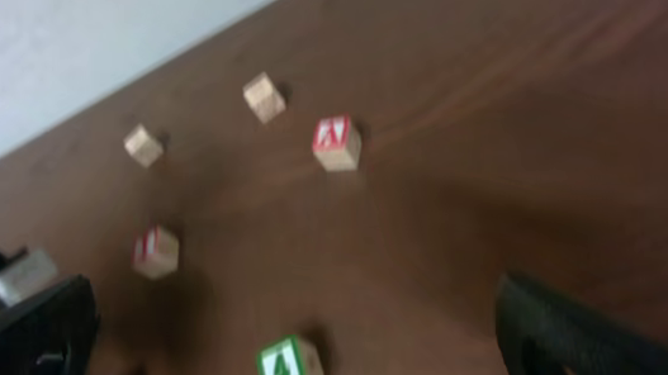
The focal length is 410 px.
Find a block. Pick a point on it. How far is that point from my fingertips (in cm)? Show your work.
Where the fingertips would meet: at (288, 306), depth ~ 9.5 cm
Block: at (336, 139), depth ~ 33.7 cm
Forward = object depth - fingertip depth = 33.7 - 9.5 = 24.2 cm
Right of the fingertips ~ 3.9 cm
Down from the fingertips ~ -4.7 cm
Distance = sqrt(forward**2 + right**2 + down**2) = sqrt(24.2**2 + 3.9**2 + (-4.7)**2) = 25.0 cm
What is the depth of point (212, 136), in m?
0.474
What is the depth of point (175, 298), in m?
0.359
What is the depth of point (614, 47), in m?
0.298
